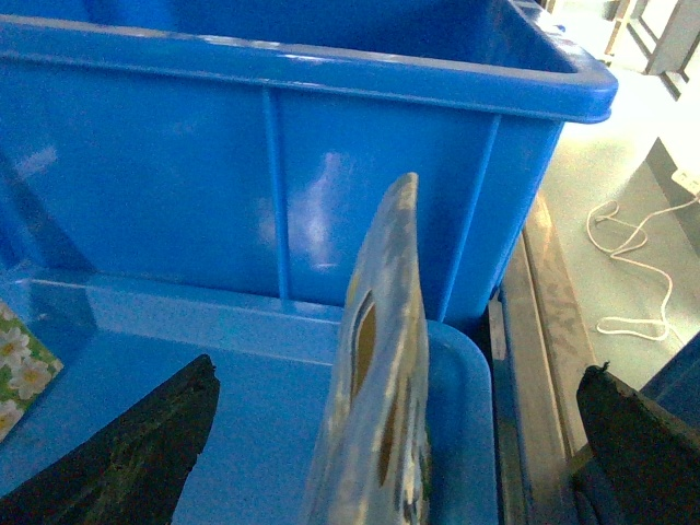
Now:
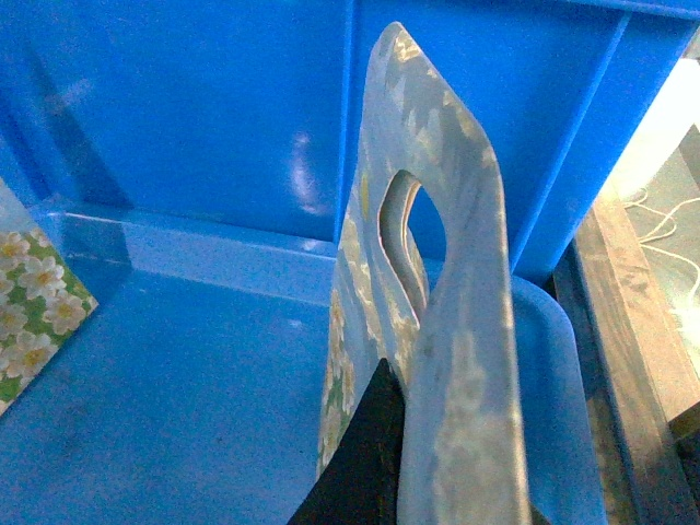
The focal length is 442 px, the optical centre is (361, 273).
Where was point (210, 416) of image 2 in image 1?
hidden
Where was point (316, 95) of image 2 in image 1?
[251, 178]
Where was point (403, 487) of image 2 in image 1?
out of view
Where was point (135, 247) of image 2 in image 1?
[99, 309]
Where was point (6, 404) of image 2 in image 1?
out of view
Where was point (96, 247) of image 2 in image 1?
[63, 310]
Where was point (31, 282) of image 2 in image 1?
out of view
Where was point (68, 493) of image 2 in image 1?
out of view
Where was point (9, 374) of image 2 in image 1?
out of view
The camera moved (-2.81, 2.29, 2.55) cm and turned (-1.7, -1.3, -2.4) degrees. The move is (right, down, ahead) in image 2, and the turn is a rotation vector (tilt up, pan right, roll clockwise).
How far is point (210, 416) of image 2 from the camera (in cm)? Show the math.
Match in image 1: hidden, so can't triangulate
Depth by eye ≈ 20.6 cm
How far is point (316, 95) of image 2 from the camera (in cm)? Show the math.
Match in image 1: (251, 178)
Lens distortion: small
Corrected for the turn = (251, 178) rotated by (1.7, 1.3, 2.4) degrees = (265, 160)
Parallax in y = 160 − 95 = 65 px
Pixels from centre = 160 − 273 = -113 px
Depth = (focal length × move down − pixels from centre × move ahead) ÷ parallax = (442 × 2.29 − (-113) × 2.55) ÷ 65 = (1012.18 − (-288.15)) ÷ 65 = 1300.33 ÷ 65 = 20.0 cm
